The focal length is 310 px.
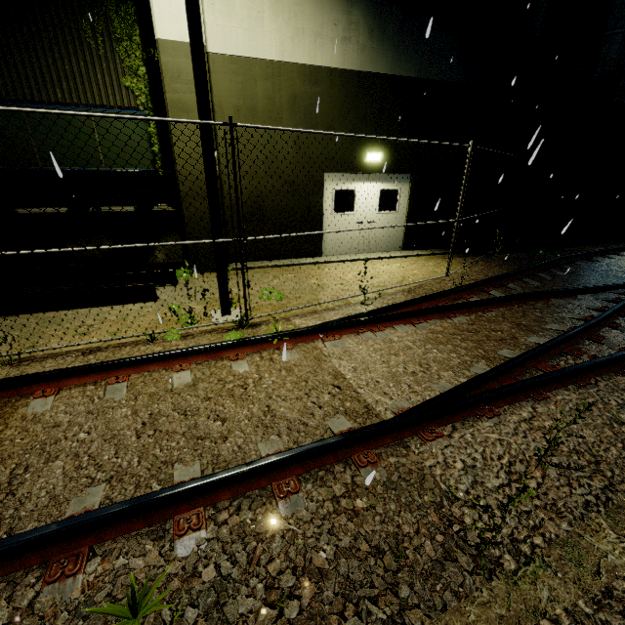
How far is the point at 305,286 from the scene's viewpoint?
7633 mm

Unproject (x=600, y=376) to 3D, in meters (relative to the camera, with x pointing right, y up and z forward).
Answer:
(3.61, -0.80, 3.93)

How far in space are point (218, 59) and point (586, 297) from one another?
971 centimetres

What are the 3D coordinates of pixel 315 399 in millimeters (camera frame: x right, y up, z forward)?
(38, -977, 3494)

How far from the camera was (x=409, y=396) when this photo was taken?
3535 millimetres

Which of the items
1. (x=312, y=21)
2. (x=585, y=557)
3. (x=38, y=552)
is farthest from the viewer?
(x=312, y=21)

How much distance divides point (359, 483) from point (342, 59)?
980 centimetres

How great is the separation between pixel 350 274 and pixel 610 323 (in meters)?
5.32

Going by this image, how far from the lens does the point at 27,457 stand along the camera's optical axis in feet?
8.98

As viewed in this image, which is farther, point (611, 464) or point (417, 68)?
point (417, 68)

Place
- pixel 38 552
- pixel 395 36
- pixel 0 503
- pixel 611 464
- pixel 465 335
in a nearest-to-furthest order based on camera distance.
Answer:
pixel 38 552, pixel 0 503, pixel 611 464, pixel 465 335, pixel 395 36

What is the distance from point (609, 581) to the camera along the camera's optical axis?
6.83 feet

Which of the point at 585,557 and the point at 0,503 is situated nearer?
the point at 585,557

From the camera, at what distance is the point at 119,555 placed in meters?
2.03

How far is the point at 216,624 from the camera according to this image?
5.82ft

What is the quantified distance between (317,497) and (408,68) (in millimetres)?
10767

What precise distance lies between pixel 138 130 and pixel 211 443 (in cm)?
957

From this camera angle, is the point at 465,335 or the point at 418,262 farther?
the point at 418,262

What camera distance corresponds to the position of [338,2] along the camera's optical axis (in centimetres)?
768

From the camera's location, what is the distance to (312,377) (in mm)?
3877

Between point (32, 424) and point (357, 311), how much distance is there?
15.6ft

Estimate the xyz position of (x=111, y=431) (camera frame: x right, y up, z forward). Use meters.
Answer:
(-1.95, -1.15, 3.04)

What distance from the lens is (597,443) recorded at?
301cm
